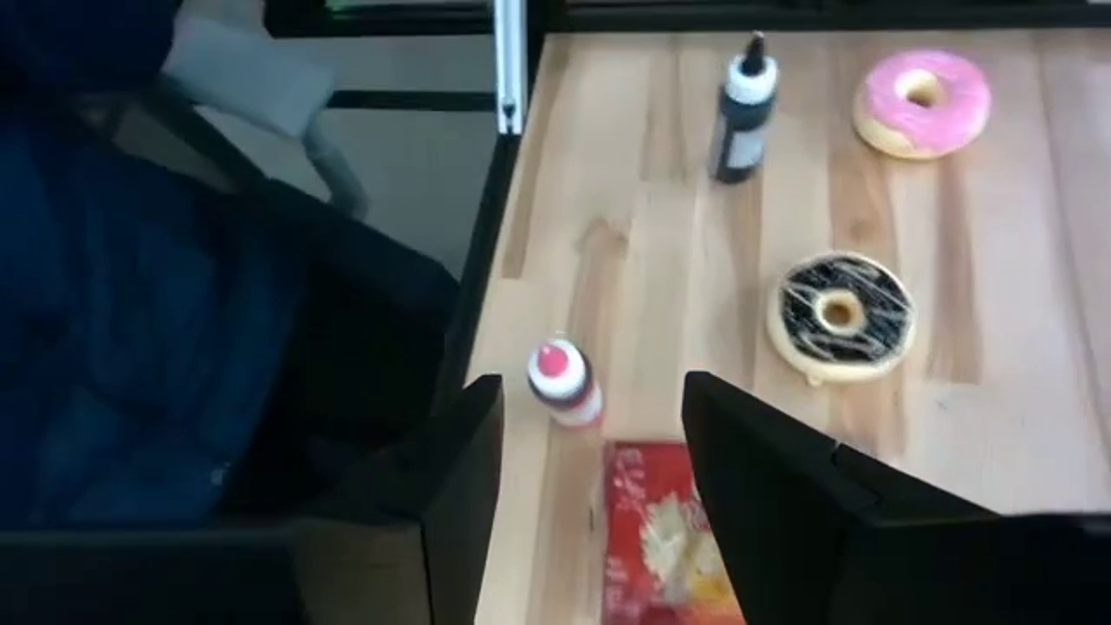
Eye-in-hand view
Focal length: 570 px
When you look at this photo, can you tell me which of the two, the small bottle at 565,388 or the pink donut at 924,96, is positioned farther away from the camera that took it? the pink donut
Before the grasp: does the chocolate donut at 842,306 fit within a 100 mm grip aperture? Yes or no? yes
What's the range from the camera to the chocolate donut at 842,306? 338 mm
